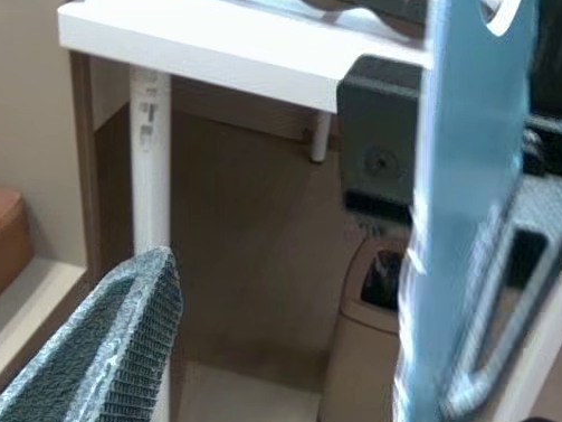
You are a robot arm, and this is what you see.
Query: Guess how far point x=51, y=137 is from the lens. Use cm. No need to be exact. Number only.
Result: 76
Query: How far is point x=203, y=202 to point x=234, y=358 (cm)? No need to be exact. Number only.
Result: 49
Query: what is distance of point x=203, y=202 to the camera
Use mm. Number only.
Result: 1687
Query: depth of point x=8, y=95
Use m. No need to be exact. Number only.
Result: 0.75
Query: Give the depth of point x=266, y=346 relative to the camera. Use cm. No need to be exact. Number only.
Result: 133
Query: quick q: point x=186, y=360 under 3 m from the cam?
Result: yes
